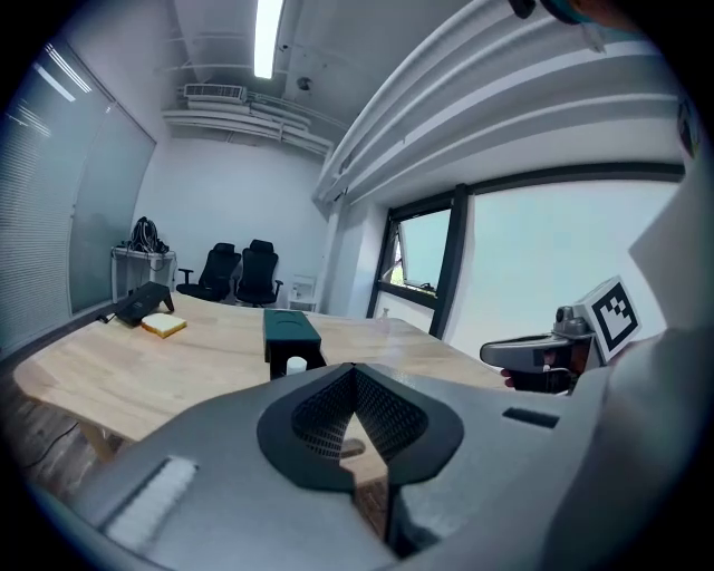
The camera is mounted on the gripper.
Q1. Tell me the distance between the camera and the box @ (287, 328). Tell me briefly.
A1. Estimated at 47 centimetres.

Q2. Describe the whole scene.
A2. A wide, fisheye view shows a white room with a light wooden table and a grey gripper with dark jaws in the foreground. Two black office chairs stand against the far wall, and pale pipes run along the ceiling. There are windows with dark frames on the right and glass panels on the left.

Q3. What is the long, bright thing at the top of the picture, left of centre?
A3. It is a ceiling light that is switched on.

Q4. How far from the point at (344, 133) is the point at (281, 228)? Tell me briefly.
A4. roughly 180 centimetres

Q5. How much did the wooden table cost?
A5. The photo gives no way to tell what the table cost.

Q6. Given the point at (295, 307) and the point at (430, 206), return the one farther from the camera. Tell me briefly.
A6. the point at (295, 307)

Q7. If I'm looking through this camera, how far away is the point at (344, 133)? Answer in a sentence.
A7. It's 212 centimetres away.

